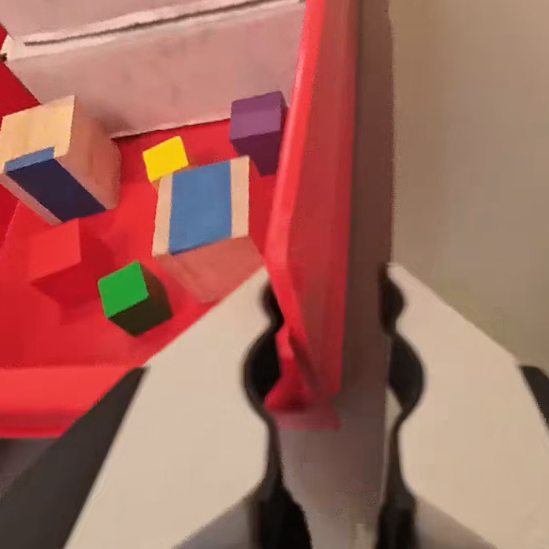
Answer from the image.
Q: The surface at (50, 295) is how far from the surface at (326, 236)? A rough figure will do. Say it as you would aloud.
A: one hundred forty-seven millimetres
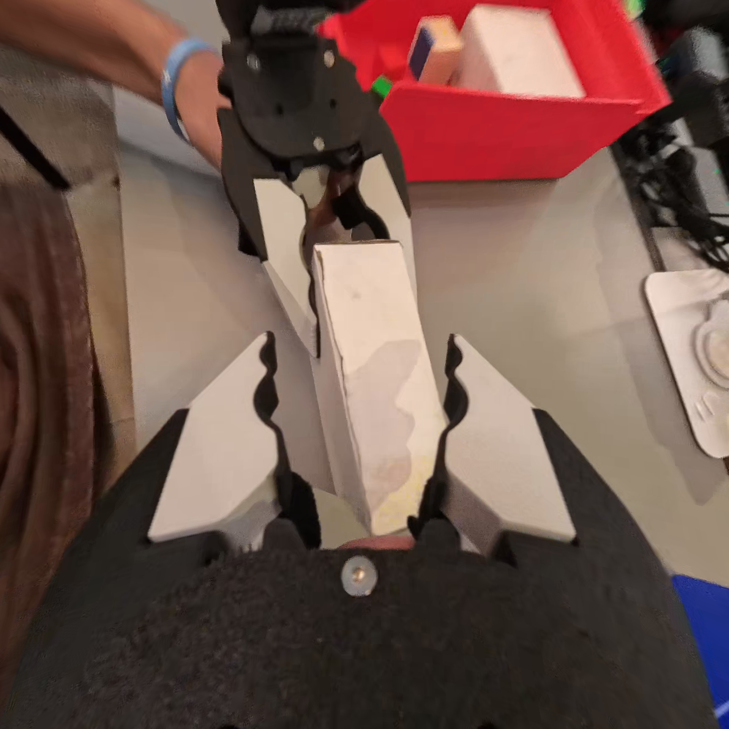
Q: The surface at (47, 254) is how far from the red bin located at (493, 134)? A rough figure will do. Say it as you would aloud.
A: four hundred eleven millimetres
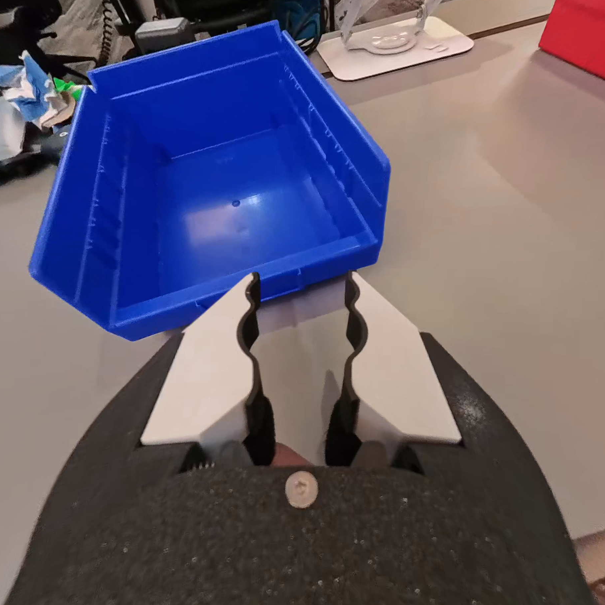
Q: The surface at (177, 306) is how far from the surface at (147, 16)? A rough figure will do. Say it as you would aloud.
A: two thousand seven hundred sixty-five millimetres
